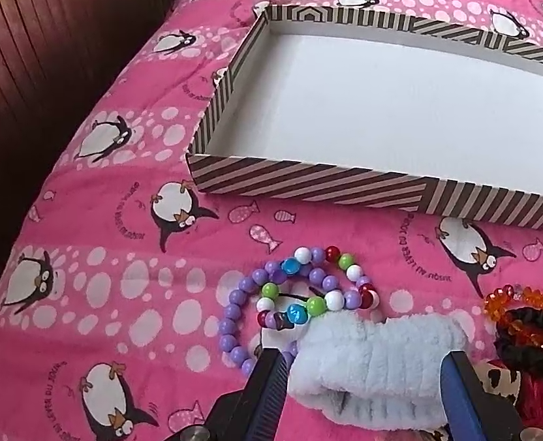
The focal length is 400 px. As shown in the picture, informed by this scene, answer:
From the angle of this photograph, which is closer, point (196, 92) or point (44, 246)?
point (44, 246)

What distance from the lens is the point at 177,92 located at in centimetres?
34.0

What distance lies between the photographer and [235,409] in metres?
0.089

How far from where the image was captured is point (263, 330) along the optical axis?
0.696 ft

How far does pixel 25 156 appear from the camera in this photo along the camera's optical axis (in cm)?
42.9

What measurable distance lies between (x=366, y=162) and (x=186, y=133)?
0.462ft

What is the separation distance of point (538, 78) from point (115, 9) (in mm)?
587

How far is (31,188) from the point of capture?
17.52 inches

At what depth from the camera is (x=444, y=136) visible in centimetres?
29.1

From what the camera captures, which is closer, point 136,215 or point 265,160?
point 265,160

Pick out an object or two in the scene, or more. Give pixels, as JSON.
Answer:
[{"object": "pale blue fluffy band", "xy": [380, 368]}]

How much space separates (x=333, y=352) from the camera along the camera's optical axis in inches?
6.29

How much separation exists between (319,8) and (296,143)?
17.4 centimetres

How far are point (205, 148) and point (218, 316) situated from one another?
0.115m

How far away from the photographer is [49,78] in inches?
17.34

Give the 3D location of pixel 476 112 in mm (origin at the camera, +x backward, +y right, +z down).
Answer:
(-307, 172, -99)

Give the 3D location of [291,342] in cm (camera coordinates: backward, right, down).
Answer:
(-20.6, 0.9, 6.4)

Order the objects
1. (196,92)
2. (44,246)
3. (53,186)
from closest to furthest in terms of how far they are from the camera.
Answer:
(44,246), (53,186), (196,92)
